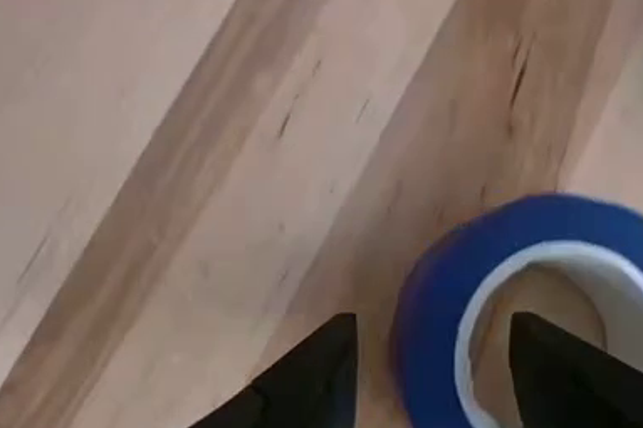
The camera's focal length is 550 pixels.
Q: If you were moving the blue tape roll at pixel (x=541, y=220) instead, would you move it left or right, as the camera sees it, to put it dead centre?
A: left
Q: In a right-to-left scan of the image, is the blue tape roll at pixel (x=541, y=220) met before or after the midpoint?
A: before
